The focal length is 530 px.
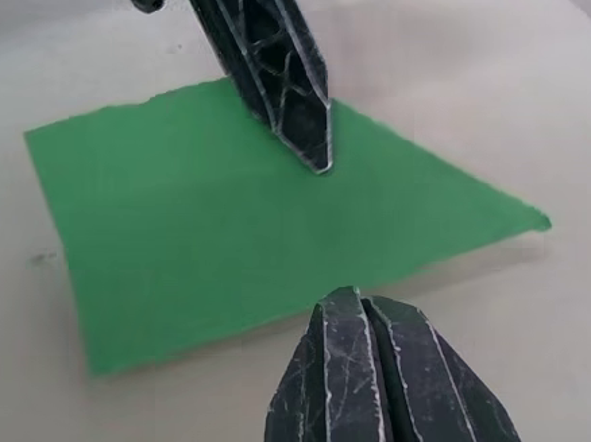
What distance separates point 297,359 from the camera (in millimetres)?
75

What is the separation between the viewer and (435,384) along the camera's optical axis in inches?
2.56

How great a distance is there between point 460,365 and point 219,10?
0.428 ft

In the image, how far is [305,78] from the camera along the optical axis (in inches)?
6.26

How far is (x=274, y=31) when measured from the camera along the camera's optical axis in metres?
0.16

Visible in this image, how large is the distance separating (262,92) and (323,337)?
107 mm

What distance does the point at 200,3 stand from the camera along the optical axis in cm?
16.6

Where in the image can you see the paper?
(232,229)

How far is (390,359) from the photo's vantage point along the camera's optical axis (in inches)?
2.73

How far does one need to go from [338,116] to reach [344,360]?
141 mm

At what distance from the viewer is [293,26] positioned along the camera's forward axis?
15.5cm

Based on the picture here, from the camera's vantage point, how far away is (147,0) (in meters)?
0.17

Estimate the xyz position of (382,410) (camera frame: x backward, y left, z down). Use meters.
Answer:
(-0.062, -0.010, 0.023)

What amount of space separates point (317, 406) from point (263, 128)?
135mm

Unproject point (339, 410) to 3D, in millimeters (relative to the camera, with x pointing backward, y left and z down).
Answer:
(-61, -5, 22)
